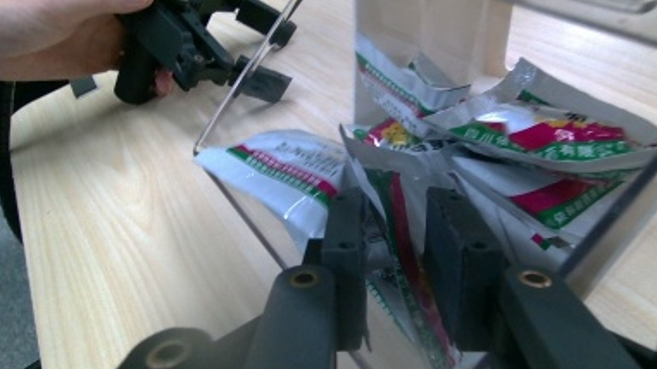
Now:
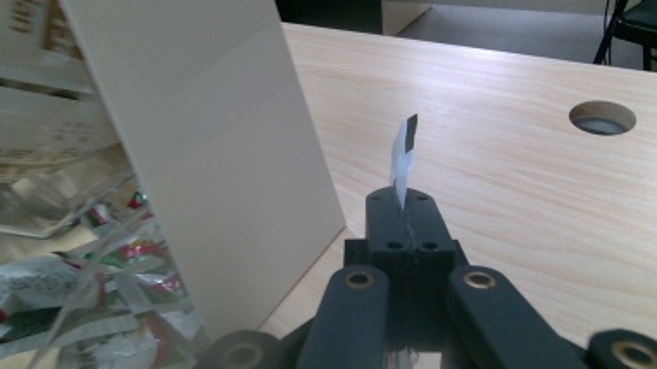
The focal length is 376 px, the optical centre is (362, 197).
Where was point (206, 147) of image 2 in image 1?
out of view
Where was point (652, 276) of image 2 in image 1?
out of view
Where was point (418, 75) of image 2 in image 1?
out of view
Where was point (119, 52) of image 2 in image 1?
out of view
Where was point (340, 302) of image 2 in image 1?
on the gripper
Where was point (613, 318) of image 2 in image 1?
out of view
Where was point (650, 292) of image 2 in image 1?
out of view
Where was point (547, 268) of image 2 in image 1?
out of view
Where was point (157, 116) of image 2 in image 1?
out of view
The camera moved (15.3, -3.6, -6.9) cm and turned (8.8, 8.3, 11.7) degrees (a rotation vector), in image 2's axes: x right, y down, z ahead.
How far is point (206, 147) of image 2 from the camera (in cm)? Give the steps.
Match in image 1: out of view, so can't triangulate
Depth by eye ≈ 16.7 cm
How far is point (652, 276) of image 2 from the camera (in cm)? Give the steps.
Match in image 1: out of view, so can't triangulate
Depth by eye ≈ 21.4 cm
